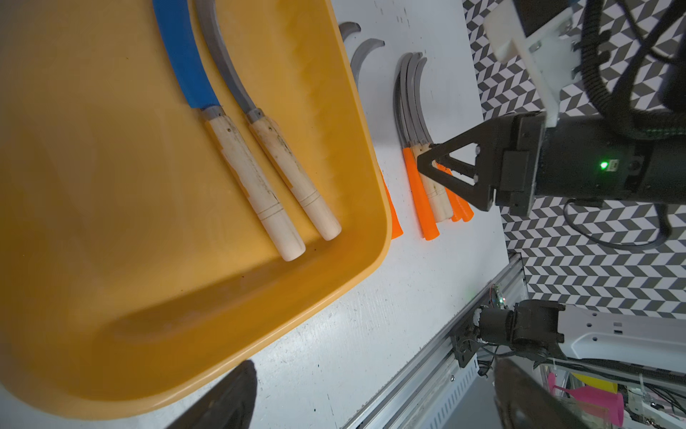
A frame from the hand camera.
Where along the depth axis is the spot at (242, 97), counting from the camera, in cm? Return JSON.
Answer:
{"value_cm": 22.0}
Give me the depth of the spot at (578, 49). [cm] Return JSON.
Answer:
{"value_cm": 16.3}
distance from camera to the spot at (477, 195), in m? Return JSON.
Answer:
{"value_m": 0.201}
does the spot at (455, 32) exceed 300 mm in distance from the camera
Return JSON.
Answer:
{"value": true}
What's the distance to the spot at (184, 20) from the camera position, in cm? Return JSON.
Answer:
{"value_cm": 19.7}
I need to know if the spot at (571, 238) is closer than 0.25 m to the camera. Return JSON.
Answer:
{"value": false}
